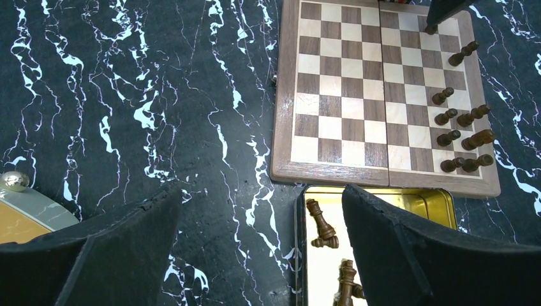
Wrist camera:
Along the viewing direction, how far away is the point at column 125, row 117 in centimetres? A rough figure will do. 36 cm
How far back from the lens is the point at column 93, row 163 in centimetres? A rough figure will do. 34 cm
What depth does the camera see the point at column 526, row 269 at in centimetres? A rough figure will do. 5 cm
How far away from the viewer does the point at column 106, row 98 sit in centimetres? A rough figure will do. 37 cm
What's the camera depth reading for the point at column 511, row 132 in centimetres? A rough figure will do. 39 cm
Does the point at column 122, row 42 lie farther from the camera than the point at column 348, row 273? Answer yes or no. yes
